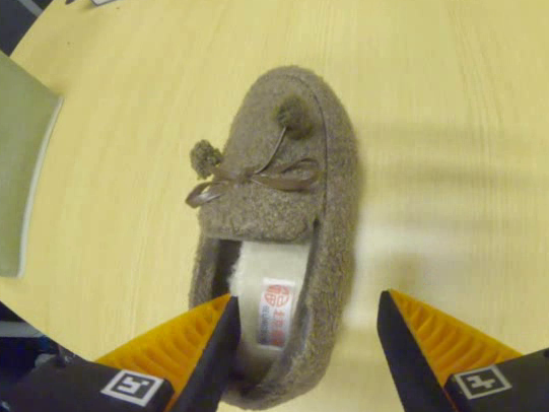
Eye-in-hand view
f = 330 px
Q1. Range to the round wooden table at pixel (506, 101), in centimeters?
A1. approx. 20.6 cm

Q2. Where along the depth axis is the surface at (362, 185), counting from the camera, in centimeters?
A2. approx. 22.1 cm

Q3. What's the z-distance of the surface at (336, 24) from the camera, in centimeters?
A3. approx. 26.8 cm

Q4. Can you tell how much farther the camera is from the surface at (126, 222) than from the surface at (196, 368), in centimeters?
A4. approx. 17.9 cm

Q5. Okay, the surface at (263, 63) versus the surface at (463, 283): which one's closer to the camera?
A5. the surface at (463, 283)

